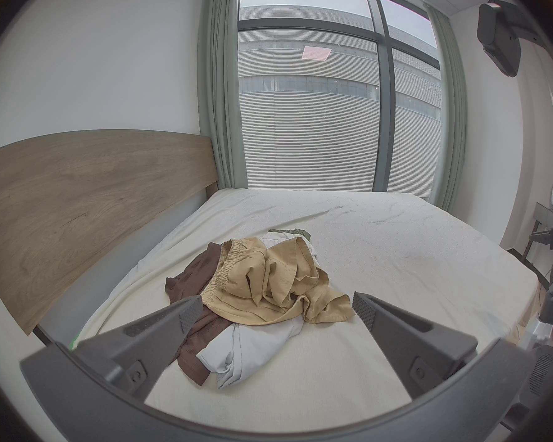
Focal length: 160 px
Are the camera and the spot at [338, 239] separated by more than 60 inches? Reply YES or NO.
NO.

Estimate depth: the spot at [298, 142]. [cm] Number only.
137.4

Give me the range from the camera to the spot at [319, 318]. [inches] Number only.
13.1

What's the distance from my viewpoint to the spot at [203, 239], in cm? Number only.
63.6

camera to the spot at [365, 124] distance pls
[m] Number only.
1.293

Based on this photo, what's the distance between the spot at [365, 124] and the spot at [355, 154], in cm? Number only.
32.0

